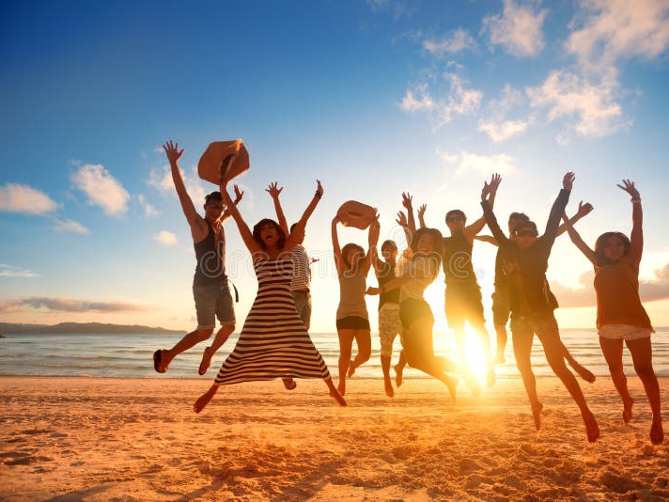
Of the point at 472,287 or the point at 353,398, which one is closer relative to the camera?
the point at 472,287

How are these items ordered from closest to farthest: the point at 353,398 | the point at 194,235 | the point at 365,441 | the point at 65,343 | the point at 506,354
1. the point at 365,441
2. the point at 194,235
3. the point at 353,398
4. the point at 506,354
5. the point at 65,343

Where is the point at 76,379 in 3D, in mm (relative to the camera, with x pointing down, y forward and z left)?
(4071, 12569, 8168)

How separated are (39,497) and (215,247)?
138 inches

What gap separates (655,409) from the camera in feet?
14.1

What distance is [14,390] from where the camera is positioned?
974 cm

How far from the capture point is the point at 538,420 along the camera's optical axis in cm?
499

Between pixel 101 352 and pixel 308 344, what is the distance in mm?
28033

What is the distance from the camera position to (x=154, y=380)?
41.8 feet

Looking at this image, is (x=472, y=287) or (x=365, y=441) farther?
(x=472, y=287)

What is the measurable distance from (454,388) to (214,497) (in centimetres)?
431

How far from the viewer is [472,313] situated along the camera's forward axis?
680cm

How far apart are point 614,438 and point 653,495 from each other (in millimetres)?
1950

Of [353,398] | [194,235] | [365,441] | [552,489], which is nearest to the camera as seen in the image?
[552,489]

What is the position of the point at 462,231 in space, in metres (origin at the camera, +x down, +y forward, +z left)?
(-0.34, 6.98, -2.31)

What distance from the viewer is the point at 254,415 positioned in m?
6.70

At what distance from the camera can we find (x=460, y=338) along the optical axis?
23.2 ft

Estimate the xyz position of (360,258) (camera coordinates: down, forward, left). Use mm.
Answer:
(144, 6926, -462)

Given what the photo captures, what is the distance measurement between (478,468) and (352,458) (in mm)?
1296

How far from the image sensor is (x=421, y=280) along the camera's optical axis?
18.3 feet

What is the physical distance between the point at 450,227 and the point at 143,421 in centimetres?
599

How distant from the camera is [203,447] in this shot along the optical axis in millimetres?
4679

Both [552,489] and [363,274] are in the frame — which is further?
[363,274]
